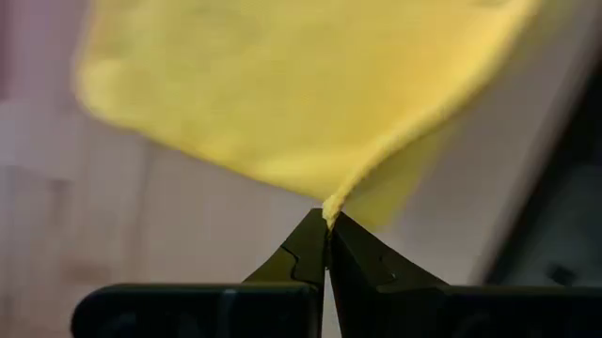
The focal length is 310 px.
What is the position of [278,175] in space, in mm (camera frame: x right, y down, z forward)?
(-15, 2, 190)

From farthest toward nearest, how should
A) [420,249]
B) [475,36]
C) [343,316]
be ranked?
[420,249]
[475,36]
[343,316]

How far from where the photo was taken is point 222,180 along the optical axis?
0.20m

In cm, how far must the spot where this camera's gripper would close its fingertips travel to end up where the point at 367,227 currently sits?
9.4

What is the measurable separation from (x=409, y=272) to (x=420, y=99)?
0.446ft

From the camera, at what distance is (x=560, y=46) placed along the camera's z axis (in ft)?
0.53

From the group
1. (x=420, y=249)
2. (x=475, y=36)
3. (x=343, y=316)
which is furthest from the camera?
(x=420, y=249)

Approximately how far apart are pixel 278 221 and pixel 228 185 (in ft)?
0.13

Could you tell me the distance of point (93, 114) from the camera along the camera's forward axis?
19.2 centimetres

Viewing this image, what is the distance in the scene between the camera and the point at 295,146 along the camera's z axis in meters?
0.19

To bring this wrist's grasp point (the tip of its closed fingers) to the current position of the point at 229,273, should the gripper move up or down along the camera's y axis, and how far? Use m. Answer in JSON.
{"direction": "down", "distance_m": 0.053}

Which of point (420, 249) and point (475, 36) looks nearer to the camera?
point (475, 36)

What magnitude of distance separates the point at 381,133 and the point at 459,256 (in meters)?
0.10

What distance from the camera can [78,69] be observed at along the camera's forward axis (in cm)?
18.5

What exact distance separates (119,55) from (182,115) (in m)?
0.05

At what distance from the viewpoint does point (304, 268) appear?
63mm

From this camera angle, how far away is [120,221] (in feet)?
0.69

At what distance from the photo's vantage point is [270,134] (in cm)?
18.5

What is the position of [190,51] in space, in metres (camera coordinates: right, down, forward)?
(-0.065, -0.069, 0.174)

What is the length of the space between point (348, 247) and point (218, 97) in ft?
0.45

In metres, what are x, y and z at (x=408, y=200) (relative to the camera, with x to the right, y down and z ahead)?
(0.067, 0.018, 0.192)

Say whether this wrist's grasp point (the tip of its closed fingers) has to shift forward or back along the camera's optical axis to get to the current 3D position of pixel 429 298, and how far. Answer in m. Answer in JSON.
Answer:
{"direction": "back", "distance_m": 0.070}

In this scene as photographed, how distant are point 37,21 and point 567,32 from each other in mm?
300

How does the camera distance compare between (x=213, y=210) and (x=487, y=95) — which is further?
(x=213, y=210)

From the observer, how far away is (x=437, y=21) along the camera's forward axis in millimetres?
162

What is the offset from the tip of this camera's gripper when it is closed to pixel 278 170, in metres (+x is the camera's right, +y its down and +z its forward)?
(-0.025, -0.020, 0.080)

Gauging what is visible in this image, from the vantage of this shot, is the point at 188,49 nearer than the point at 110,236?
Yes
